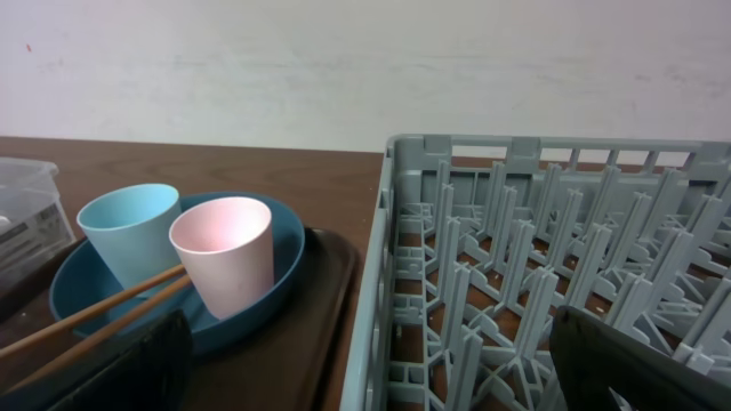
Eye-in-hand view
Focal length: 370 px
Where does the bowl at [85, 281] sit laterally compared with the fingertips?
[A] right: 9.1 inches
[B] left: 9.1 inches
B
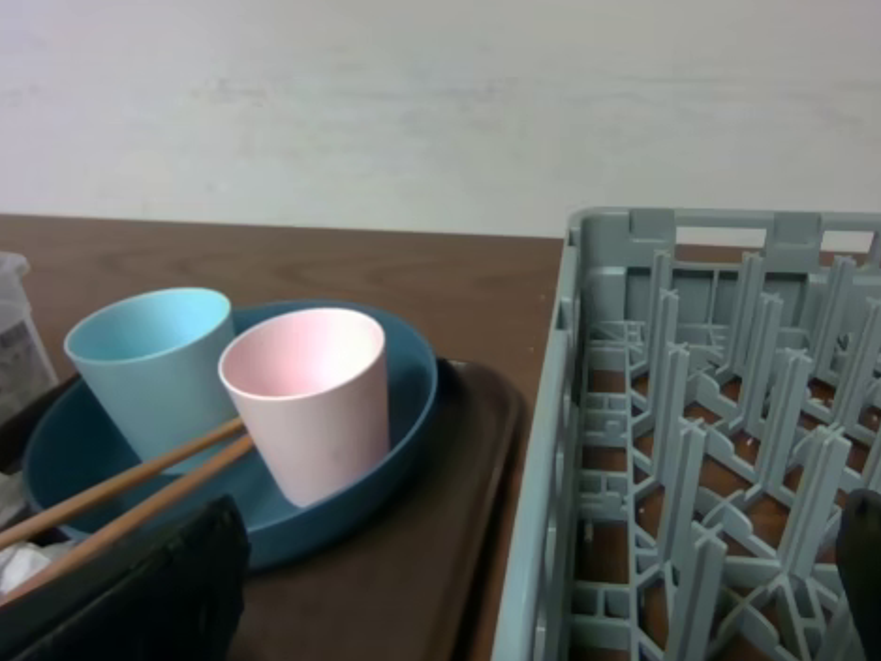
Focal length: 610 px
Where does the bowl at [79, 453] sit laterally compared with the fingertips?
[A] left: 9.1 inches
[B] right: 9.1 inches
A
